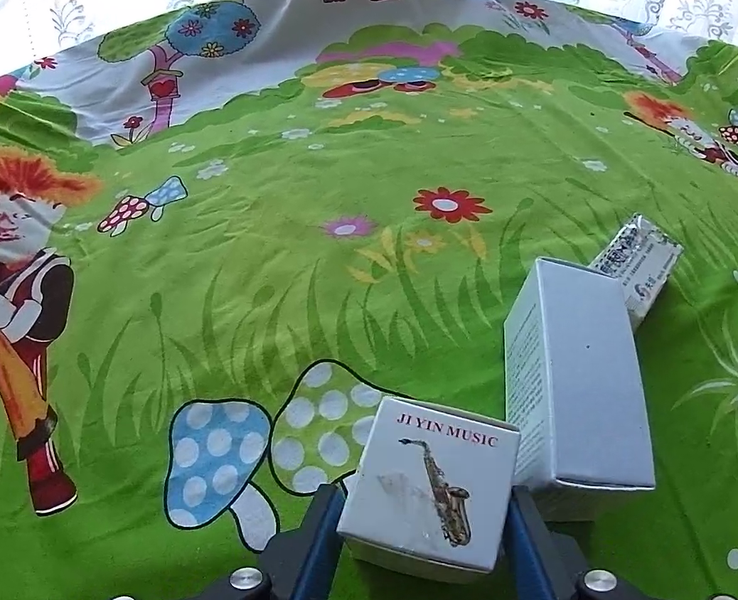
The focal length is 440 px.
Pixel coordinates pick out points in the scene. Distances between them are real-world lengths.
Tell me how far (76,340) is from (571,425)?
220 millimetres

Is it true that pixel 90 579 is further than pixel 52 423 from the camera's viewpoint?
No

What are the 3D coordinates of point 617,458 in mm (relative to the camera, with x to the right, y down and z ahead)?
(70, 43, 103)

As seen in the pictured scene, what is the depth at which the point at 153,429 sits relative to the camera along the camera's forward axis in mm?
156

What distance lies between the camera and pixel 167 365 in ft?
0.574

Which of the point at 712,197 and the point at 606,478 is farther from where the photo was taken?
the point at 712,197

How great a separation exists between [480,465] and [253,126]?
29.0 cm

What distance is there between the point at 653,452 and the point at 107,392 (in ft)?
0.773

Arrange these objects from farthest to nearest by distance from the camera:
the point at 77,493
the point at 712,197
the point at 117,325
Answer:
the point at 712,197 → the point at 117,325 → the point at 77,493

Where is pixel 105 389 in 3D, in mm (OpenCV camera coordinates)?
(-119, 34, 168)

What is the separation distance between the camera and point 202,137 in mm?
302

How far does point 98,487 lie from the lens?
14.0 centimetres

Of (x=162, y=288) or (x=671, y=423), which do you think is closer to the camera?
(x=671, y=423)

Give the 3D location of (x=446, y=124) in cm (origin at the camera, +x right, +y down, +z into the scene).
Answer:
(5.3, -13.1, 30.0)

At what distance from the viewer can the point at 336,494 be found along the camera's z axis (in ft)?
0.348

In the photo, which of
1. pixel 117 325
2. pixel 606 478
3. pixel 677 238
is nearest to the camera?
pixel 606 478

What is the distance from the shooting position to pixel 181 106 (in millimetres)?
348

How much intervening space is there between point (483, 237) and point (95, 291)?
20.8 centimetres

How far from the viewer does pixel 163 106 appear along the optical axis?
347mm

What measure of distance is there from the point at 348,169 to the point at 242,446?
0.569ft

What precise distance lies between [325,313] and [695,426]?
174 millimetres

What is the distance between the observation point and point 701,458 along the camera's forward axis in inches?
5.48

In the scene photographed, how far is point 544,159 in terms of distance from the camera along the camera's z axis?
273 millimetres
